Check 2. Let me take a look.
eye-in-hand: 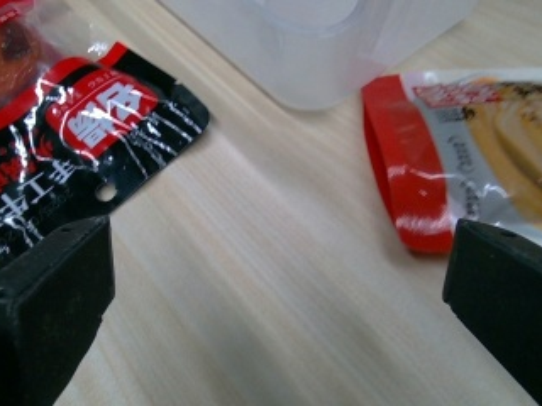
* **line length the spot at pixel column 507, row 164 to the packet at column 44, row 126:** 19 cm
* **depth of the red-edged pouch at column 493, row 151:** 15 cm
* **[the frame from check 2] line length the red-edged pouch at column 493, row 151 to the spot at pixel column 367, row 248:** 6 cm
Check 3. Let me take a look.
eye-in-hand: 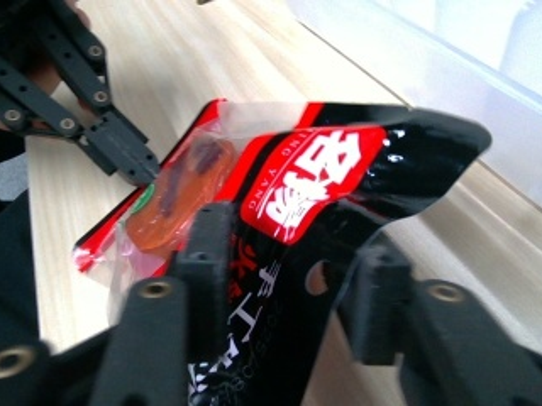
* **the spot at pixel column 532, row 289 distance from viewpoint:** 12 cm
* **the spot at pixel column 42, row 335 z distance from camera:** 17 cm
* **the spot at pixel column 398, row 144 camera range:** 8 cm
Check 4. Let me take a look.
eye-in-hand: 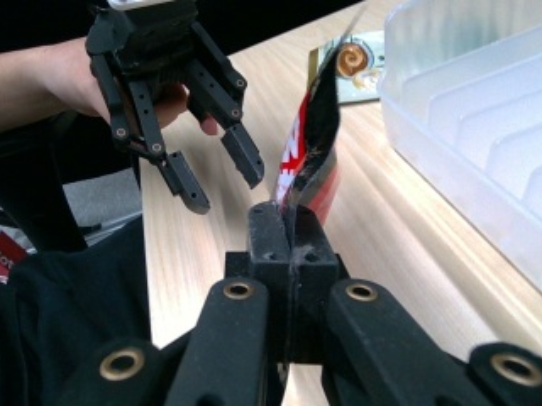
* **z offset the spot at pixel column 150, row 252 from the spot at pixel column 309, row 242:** 19 cm
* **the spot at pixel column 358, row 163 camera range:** 29 cm
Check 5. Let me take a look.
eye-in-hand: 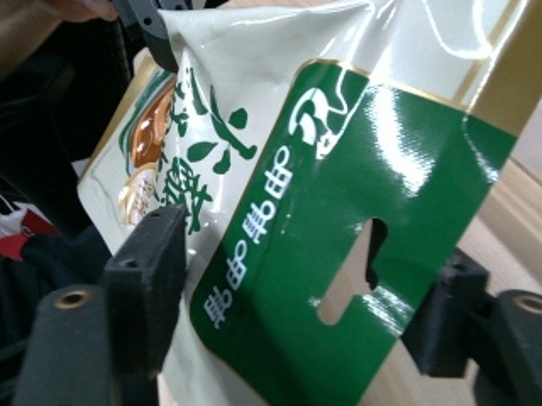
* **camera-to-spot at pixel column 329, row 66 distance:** 8 cm
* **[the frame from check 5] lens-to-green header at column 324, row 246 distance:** 7 cm
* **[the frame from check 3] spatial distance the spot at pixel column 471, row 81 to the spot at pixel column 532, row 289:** 7 cm
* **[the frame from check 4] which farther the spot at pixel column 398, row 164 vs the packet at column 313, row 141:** the spot at pixel column 398, row 164
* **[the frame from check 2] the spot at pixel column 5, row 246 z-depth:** 13 cm
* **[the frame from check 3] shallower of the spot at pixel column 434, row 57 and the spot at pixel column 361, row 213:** the spot at pixel column 361, row 213
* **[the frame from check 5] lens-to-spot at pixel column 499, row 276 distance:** 16 cm
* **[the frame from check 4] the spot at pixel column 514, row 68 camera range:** 22 cm
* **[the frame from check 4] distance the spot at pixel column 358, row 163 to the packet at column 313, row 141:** 20 cm
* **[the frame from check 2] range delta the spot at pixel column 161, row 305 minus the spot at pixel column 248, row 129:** -4 cm
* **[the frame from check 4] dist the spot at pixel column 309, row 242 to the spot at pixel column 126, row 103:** 18 cm
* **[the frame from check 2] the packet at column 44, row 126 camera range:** 15 cm
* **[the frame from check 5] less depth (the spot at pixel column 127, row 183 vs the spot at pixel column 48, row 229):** the spot at pixel column 127, row 183
